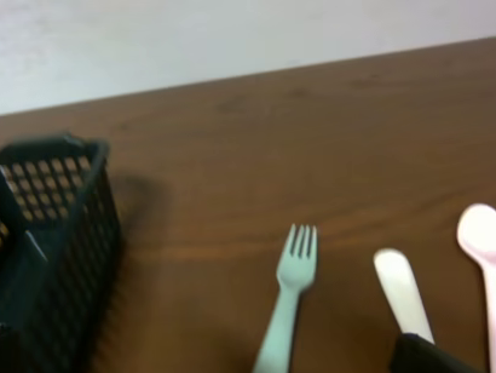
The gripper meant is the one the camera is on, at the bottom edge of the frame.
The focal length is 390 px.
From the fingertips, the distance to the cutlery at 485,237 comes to 261 millimeters.
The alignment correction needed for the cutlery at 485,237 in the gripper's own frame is 193 millimeters right and 53 millimeters down.
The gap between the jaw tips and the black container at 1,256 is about 298 millimeters.
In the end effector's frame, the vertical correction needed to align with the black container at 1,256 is 100 millimeters down.
